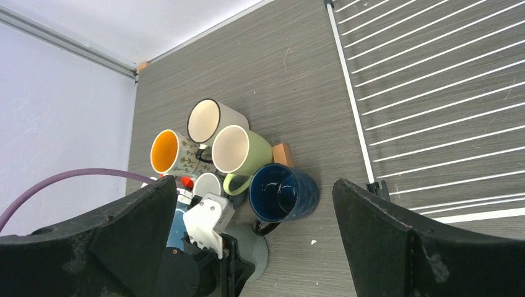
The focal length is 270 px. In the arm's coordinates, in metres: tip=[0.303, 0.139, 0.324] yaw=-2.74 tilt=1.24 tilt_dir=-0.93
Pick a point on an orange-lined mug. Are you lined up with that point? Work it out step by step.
Orange-lined mug: at (174, 160)
Where the gripper would land if lowered straight down: (377, 213)
Offset right in the picture ≈ -0.315 m
Offset up in the picture ≈ 0.101 m
Picture right, in the arm's axes = (cos(yaw), sin(yaw)) = (cos(-2.74), sin(-2.74)) = (-0.920, -0.391)
Picture up, in the arm's axes = (-sin(yaw), cos(yaw)) = (0.391, -0.920)
Move = offset right × picture right + offset up × picture up = -0.315 × (-0.920, -0.391) + 0.101 × (0.391, -0.920) = (0.329, 0.030) m
New position = tip + move = (0.303, 0.139) + (0.329, 0.030) = (0.632, 0.169) m
Distance to move = √(0.329² + 0.030²) = 0.330 m
Lined up (within 0.02 m)? 0.330 ≥ 0.02, so no
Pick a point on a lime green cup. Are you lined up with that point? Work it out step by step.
Lime green cup: at (245, 161)
Where the gripper would land if lowered straight down: (377, 213)
Offset right in the picture ≈ -0.164 m
Offset up in the picture ≈ 0.082 m
Picture right, in the arm's axes = (cos(yaw), sin(yaw)) = (cos(-2.74), sin(-2.74)) = (-0.920, -0.391)
Picture up, in the arm's axes = (-sin(yaw), cos(yaw)) = (0.391, -0.920)
Move = offset right × picture right + offset up × picture up = -0.164 × (-0.920, -0.391) + 0.082 × (0.391, -0.920) = (0.183, -0.011) m
New position = tip + move = (0.303, 0.139) + (0.183, -0.011) = (0.486, 0.128) m
Distance to move = √(0.183² + (-0.011)²) = 0.183 m
Lined up (within 0.02 m)? 0.183 ≥ 0.02, so no
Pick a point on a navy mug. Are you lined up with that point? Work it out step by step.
Navy mug: at (283, 188)
Where the gripper would land if lowered straight down: (377, 213)
Offset right in the picture ≈ -0.146 m
Offset up in the picture ≈ 0.048 m
Picture right, in the arm's axes = (cos(yaw), sin(yaw)) = (cos(-2.74), sin(-2.74)) = (-0.920, -0.391)
Picture up, in the arm's axes = (-sin(yaw), cos(yaw)) = (0.391, -0.920)
Move = offset right × picture right + offset up × picture up = -0.146 × (-0.920, -0.391) + 0.048 × (0.391, -0.920) = (0.153, 0.013) m
New position = tip + move = (0.303, 0.139) + (0.153, 0.013) = (0.456, 0.152) m
Distance to move = √(0.153² + 0.013²) = 0.154 m
Lined up (within 0.02 m)? 0.154 ≥ 0.02, so no
